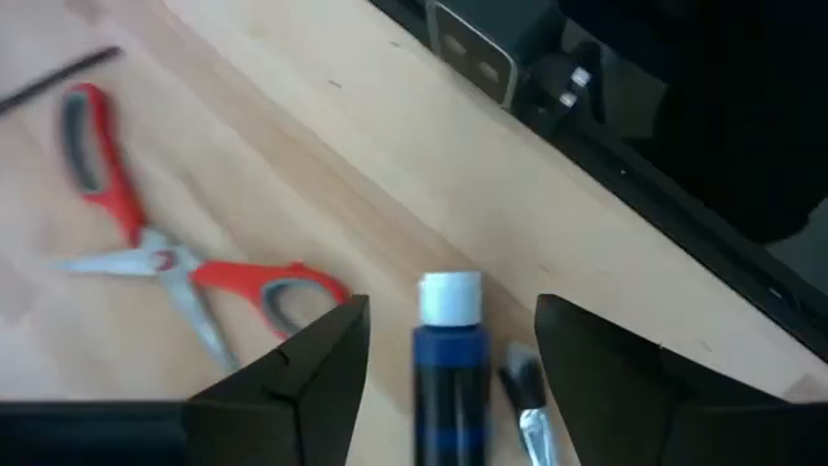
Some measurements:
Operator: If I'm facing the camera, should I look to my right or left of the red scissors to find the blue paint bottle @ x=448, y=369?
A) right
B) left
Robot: B) left
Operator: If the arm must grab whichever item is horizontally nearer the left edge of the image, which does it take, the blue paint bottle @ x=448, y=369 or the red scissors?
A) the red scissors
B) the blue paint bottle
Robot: A) the red scissors
